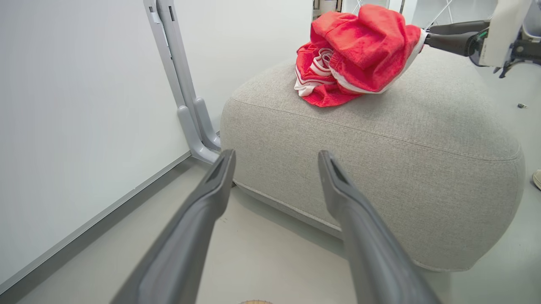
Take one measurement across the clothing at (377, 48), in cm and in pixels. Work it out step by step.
Actual size ≈ 19.3 cm
Opposite edges: (296, 66), (424, 39)
Size in pixels = sqrt((424 - 296)^2 + (66 - 39)^2) = 131 px
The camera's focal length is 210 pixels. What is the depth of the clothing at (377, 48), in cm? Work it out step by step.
Depth = focal length * actual size / size in pixels = 210 * 19.3 / 131 = 30.9 cm
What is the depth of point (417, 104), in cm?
33.1
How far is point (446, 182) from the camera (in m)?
0.279
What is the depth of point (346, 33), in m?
0.302
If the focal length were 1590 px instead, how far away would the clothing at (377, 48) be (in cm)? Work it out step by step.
Depth = focal length * actual size / size in pixels = 1590 * 19.3 / 131 = 234.3 cm
